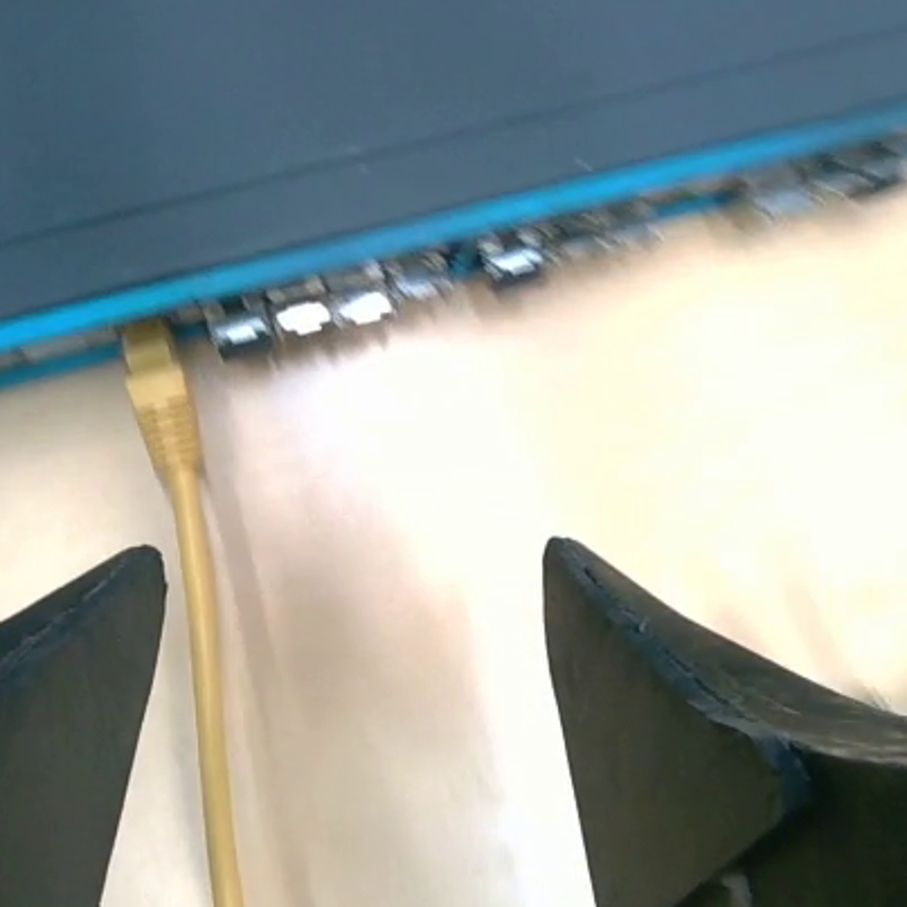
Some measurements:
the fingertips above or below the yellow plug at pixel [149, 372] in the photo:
below
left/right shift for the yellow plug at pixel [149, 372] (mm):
left 46
